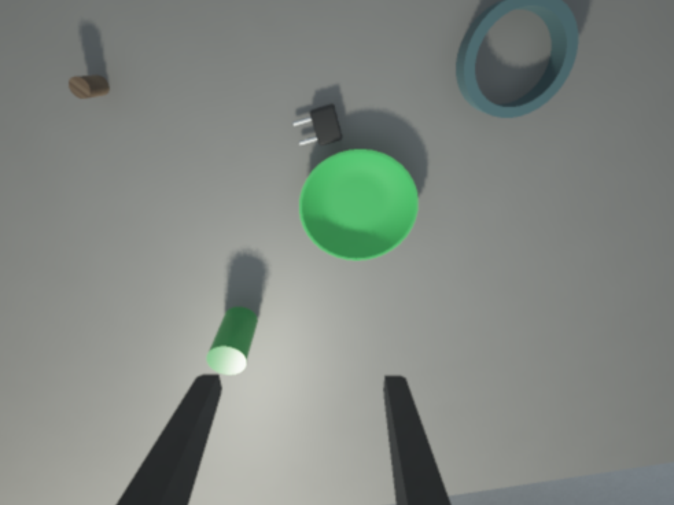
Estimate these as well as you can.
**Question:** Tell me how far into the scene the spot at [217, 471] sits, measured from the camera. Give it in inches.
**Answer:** About 25.4 inches.

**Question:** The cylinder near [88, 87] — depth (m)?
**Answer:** About 0.297 meters from the camera.

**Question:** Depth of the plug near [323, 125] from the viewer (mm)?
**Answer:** Close to 329 millimeters.

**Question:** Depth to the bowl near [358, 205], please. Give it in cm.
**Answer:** About 38.0 centimeters.

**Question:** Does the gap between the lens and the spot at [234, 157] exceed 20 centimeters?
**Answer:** Yep

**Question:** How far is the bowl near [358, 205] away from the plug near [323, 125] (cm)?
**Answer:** Roughly 9.4 centimeters in a straight line.

